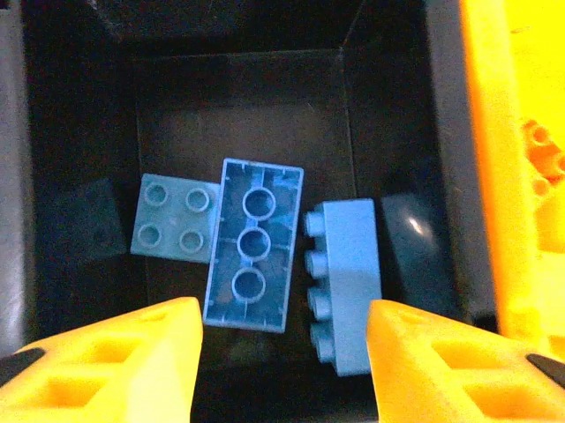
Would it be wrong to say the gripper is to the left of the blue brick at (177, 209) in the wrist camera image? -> yes
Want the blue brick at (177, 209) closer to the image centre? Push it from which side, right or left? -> left
